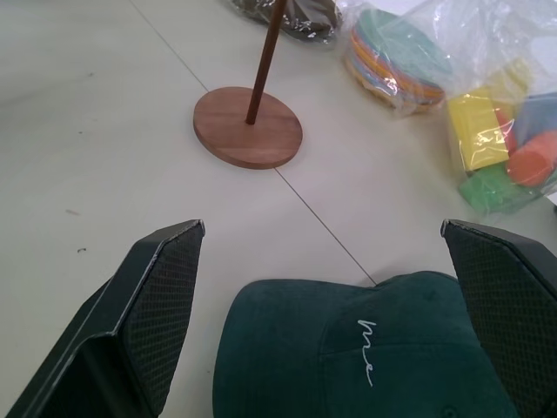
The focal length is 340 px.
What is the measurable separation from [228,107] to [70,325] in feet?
1.17

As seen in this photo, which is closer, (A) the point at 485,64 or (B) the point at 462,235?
(B) the point at 462,235

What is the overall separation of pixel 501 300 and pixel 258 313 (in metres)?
0.19

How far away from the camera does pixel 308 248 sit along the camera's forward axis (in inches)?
12.91

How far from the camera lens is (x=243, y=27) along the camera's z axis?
52.5 cm

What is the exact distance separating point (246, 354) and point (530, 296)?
7.52 inches

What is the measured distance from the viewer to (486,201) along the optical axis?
429 millimetres

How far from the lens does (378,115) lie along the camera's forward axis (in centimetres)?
50.2

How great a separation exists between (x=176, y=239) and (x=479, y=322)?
77mm

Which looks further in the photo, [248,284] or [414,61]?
[414,61]

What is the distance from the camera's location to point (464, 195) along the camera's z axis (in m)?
0.45

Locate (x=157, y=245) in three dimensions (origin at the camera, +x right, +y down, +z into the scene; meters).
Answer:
(-0.026, 0.008, 0.076)

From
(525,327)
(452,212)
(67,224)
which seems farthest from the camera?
(452,212)

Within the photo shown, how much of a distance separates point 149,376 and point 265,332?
0.18 m

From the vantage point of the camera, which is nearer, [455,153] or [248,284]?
[248,284]

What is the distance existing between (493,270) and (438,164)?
0.44m

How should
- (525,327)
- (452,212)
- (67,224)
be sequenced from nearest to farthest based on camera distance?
(525,327) < (67,224) < (452,212)

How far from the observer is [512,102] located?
462 mm

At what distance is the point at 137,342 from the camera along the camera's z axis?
0.203 feet

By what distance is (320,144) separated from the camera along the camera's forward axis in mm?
428

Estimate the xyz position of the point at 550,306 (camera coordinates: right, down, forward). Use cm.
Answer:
(5.1, 1.8, 6.2)

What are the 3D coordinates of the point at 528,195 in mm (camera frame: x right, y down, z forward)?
(328, -14, 436)

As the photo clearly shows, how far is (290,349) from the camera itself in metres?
0.23
